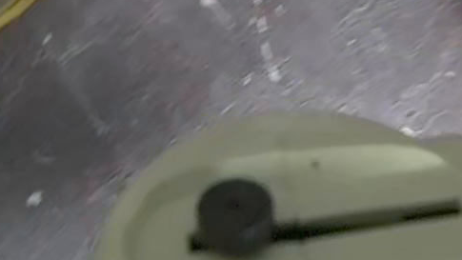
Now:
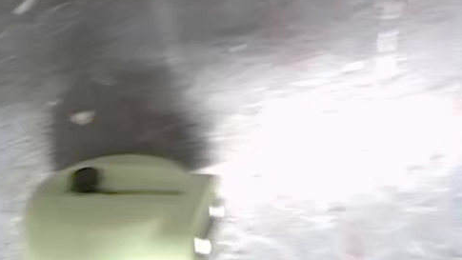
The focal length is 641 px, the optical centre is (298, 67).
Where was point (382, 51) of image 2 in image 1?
[267, 59]
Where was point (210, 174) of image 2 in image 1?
hidden
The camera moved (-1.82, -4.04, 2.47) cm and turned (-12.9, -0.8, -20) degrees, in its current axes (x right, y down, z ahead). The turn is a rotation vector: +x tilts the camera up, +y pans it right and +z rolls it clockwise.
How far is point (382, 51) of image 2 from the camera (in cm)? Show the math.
Match in image 1: (267, 59)
Lens distortion: small
Corrected for the turn = (267, 59) rotated by (12.9, 0.8, 20) degrees = (305, -94)
Parallax in y = -94 - 51 = -145 px
Pixels from centre = -94 - 67 = -161 px
Depth = (focal length * move down - pixels from centre * move ahead) / parallax = (641 * (-4.04) - (-161) * 2.47) / (-145) = (-2589.64 - (-397.67)) / (-145) = -2191.97 / (-145) = 15.1 cm
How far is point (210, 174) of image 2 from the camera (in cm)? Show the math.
Match in image 1: hidden, so can't triangulate
Depth by eye: about 15.2 cm
